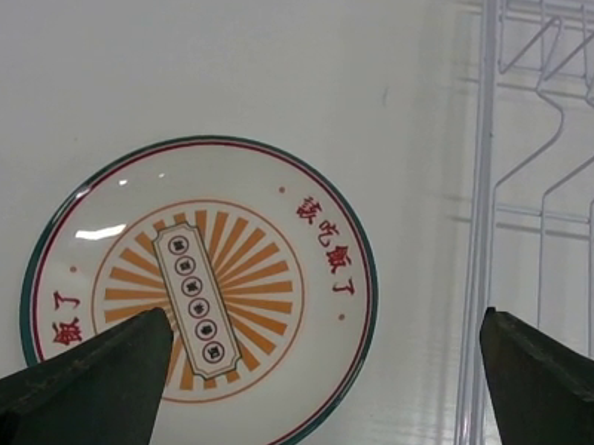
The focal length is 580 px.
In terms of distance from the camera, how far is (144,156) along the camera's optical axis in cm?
37.8

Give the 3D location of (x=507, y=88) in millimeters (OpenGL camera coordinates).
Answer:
(154, 98, -419)

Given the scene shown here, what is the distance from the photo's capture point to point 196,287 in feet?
1.168

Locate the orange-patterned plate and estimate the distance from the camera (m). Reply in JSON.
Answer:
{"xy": [198, 304], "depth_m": 0.352}

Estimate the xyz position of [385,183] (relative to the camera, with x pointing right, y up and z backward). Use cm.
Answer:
(5.9, 2.6, -38.7)

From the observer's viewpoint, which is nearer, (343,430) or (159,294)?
(343,430)

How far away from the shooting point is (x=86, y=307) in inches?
13.75

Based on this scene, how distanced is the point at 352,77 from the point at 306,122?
0.051 metres

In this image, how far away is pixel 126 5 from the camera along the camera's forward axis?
449 mm

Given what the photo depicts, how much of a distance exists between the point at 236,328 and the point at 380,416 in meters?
0.098

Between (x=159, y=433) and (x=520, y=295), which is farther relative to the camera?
(x=520, y=295)

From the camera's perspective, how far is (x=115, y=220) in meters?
0.367

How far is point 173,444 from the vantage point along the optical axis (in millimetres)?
319

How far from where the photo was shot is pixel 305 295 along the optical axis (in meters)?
0.351

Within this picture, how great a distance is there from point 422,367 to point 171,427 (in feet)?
0.483

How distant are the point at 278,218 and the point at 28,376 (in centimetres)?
27.0

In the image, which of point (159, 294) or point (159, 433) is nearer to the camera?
point (159, 433)

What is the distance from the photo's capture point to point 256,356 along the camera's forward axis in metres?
0.338
